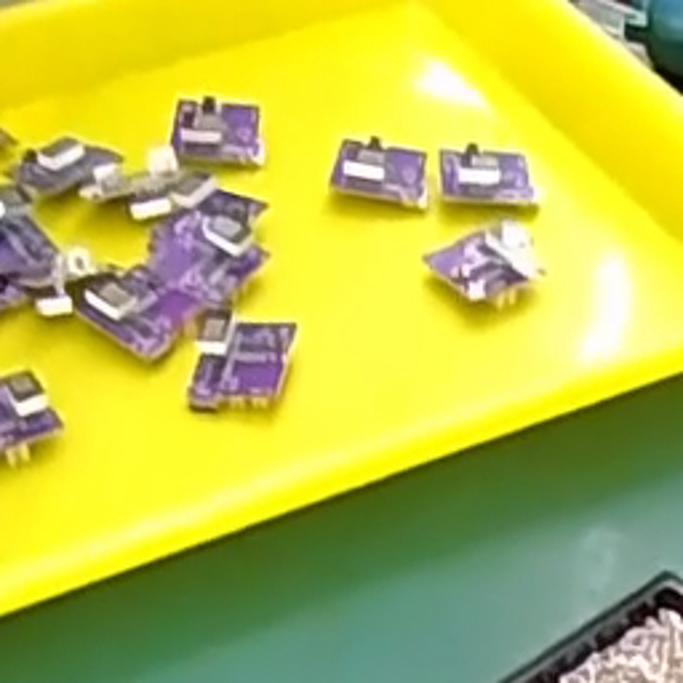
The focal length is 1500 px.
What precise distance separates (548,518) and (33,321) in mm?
155

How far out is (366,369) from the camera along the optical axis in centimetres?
41.5

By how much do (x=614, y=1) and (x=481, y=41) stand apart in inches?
1.87

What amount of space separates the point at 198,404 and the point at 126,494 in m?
0.04

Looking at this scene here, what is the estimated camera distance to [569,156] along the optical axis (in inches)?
19.41

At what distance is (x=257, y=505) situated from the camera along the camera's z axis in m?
0.35

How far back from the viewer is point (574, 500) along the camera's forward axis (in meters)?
0.38

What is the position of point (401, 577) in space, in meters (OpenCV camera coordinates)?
(0.014, 0.057, 0.358)

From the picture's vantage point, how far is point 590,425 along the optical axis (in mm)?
381

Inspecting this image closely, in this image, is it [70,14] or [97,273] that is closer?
[97,273]

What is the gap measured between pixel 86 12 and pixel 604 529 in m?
0.24

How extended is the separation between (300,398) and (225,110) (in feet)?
0.41

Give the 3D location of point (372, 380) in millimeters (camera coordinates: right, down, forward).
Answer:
(8, 11, 413)

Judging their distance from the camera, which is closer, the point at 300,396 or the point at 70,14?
the point at 300,396

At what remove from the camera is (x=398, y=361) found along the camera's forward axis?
0.42 metres

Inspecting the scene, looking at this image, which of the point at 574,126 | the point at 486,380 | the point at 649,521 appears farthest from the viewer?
the point at 574,126

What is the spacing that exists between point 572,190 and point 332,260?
0.286 ft

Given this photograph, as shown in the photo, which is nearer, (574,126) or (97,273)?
(97,273)

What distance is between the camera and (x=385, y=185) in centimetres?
46.3

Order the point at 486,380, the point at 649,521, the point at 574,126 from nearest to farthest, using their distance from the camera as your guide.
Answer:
the point at 649,521 → the point at 486,380 → the point at 574,126

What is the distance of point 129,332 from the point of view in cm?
41.7

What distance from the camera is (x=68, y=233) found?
1.484 feet

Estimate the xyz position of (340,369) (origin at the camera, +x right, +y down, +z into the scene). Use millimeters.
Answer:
(0, 8, 414)
